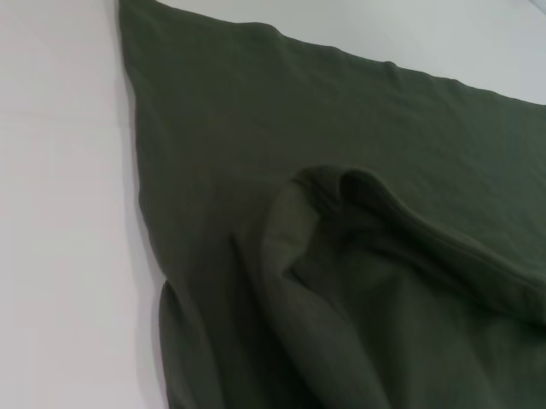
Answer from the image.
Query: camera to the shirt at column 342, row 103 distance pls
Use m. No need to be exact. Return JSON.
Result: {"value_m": 0.43}
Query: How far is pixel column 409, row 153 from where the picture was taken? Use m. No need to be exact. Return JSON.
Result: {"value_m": 0.42}
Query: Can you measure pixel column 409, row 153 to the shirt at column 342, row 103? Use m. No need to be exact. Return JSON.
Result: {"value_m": 0.07}
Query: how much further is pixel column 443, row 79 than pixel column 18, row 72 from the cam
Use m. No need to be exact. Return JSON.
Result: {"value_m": 0.24}
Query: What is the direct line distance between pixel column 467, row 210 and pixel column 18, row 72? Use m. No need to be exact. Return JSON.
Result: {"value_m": 0.31}
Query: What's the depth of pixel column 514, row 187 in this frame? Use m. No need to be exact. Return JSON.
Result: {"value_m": 0.44}
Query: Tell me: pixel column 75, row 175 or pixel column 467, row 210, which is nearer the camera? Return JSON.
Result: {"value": "pixel column 75, row 175"}
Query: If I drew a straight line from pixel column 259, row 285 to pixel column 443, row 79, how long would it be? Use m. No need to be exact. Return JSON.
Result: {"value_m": 0.39}
